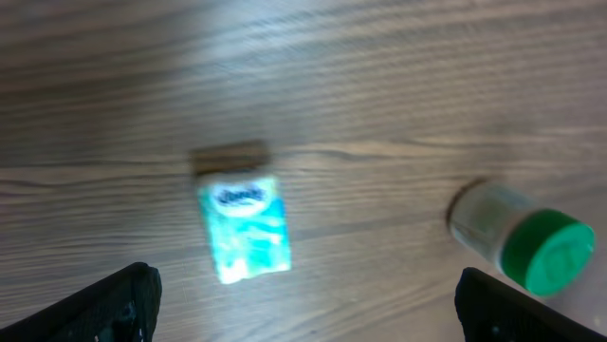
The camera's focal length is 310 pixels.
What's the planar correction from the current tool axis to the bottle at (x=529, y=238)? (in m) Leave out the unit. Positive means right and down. [0.172, 0.076]
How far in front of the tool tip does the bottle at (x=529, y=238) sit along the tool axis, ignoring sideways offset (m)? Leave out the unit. 0.116
